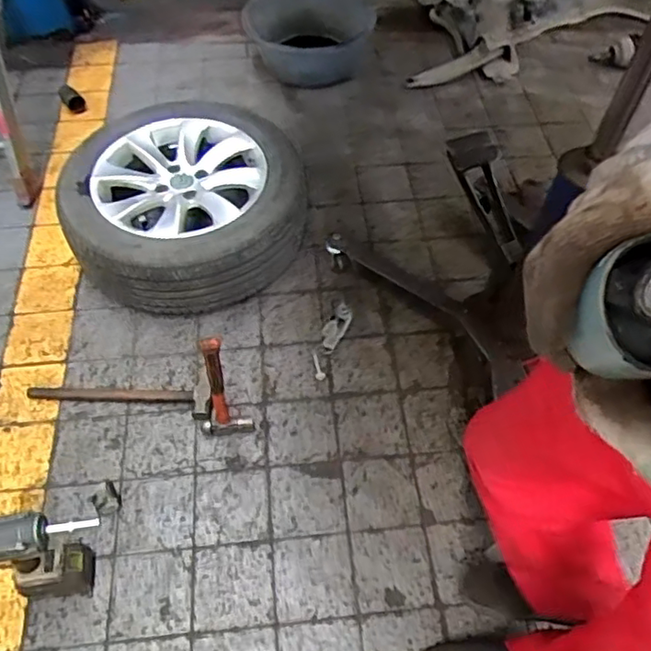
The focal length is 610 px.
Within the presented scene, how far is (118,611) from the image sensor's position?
113.6 centimetres

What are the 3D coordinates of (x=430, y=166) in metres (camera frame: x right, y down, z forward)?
(0.316, -0.476, 1.842)

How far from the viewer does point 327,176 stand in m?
1.811

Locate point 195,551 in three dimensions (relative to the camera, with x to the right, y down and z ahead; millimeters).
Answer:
(-254, 441, 1198)

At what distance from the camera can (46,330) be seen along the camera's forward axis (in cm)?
147.7

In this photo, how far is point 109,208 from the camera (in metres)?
1.437

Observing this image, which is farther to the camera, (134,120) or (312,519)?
(134,120)

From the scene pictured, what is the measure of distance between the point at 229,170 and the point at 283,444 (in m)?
0.687

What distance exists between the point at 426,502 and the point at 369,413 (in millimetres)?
231

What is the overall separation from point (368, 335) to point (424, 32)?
1305mm

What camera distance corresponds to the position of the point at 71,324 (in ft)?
4.887

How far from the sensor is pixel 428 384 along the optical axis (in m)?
1.439

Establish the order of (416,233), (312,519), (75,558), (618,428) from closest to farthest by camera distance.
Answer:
(618,428), (75,558), (312,519), (416,233)

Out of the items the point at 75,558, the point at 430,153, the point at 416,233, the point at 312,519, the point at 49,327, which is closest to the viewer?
the point at 75,558

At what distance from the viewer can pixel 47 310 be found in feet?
4.978

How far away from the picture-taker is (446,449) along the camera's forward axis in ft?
4.358

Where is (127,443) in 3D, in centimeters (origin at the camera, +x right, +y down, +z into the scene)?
(-42.7, 25.4, 132.1)

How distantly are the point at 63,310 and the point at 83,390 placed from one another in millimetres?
248

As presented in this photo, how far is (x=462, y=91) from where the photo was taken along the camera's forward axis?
2.021m

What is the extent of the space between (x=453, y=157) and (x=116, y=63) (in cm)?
124.7

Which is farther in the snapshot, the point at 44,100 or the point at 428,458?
the point at 44,100

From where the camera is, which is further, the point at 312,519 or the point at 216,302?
the point at 216,302

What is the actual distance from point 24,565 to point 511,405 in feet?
2.778
